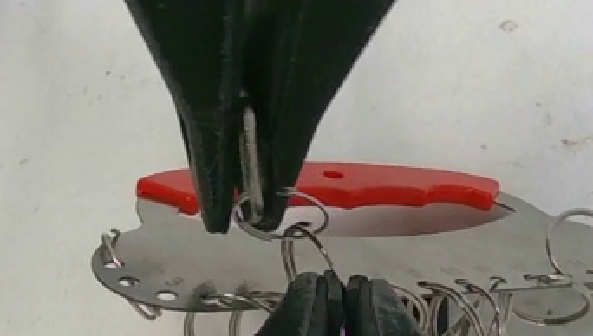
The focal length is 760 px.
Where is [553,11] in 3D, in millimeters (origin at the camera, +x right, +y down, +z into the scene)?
(101, -61, 291)

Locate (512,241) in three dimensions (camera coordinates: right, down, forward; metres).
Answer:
(0.065, 0.022, 0.220)

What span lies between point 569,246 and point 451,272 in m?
0.041

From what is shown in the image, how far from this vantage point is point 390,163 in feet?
0.876

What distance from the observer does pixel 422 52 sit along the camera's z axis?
0.964 ft

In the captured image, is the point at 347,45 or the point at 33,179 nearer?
the point at 347,45

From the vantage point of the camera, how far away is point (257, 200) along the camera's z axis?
0.146 m

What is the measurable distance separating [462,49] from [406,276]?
4.74 inches

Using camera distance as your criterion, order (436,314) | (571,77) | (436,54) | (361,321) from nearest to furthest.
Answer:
(361,321), (436,314), (571,77), (436,54)

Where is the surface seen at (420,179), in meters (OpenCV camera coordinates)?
(0.039, 0.004, 0.231)

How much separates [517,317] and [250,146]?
12.5 centimetres

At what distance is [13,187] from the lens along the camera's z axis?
0.987ft

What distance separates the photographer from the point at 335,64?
4.89 inches

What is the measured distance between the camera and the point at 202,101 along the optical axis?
0.125 m

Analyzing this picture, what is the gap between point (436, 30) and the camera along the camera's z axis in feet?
0.980

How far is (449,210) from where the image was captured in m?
0.231

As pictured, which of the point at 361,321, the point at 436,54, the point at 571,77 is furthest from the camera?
the point at 436,54

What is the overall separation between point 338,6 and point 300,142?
32 mm

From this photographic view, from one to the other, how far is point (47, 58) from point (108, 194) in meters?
0.086

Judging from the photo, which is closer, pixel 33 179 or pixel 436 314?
pixel 436 314

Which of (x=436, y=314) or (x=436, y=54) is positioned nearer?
(x=436, y=314)

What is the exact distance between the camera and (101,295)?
0.866ft
